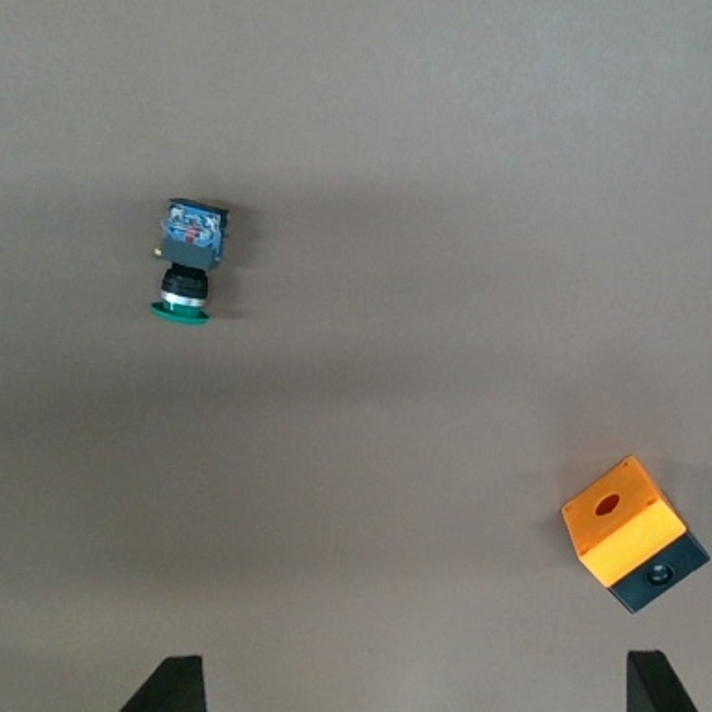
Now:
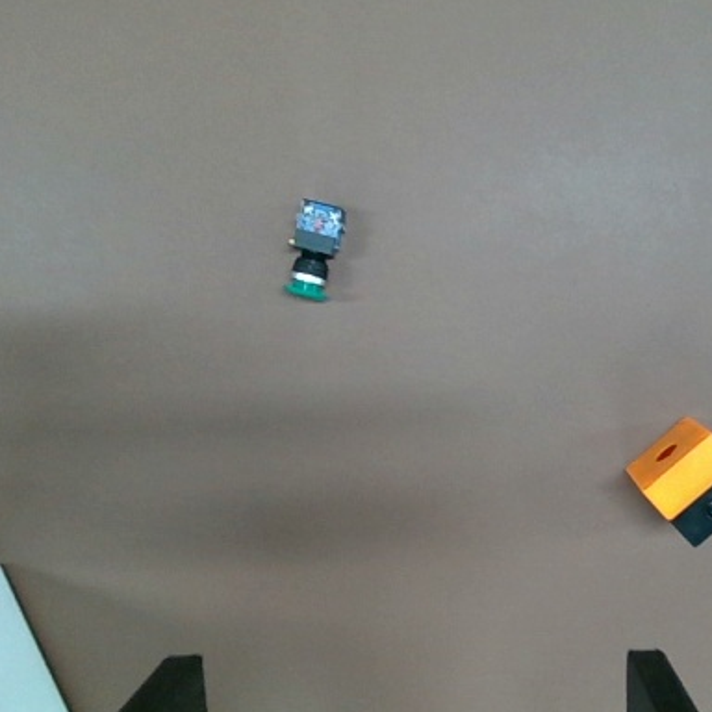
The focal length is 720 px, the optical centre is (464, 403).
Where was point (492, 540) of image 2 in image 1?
[410, 580]
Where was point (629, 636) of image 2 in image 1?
[556, 672]
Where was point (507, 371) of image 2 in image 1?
[427, 403]
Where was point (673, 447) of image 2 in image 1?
[616, 500]
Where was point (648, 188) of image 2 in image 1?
[602, 193]
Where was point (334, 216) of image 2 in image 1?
[211, 221]
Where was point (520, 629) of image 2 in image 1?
[440, 666]
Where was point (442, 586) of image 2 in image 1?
[355, 626]
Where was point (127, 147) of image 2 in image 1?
out of view
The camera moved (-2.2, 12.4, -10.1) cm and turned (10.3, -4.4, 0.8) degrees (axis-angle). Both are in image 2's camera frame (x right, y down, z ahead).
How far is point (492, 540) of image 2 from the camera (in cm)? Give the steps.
In image 1: (410, 580)
Lens distortion: small
Corrected for the turn = (410, 580) rotated by (-10.3, 4.4, -0.8) degrees = (467, 725)
Shift in y = 725 - 540 = 185 px
Pixels from centre = 725 - 403 = 322 px
Depth = (focal length * move down - pixels from centre * move ahead) / shift = (720 * 12.4 - 322 * (-10.1)) / 185 = (8928 - (-3252.2)) / 185 = 12180.2 / 185 = 65.8 cm
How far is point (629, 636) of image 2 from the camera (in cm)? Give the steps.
In image 1: (556, 672)
Lens distortion: small
Corrected for the turn = (556, 672) rotated by (-10.3, 4.4, -0.8) degrees = (629, 835)
Shift in y = 835 - 636 = 199 px
Pixels from centre = 835 - 403 = 432 px
Depth = (focal length * move down - pixels from centre * move ahead) / shift = (720 * 12.4 - 432 * (-10.1)) / 199 = (8928 - (-4363.2)) / 199 = 13291.2 / 199 = 66.8 cm
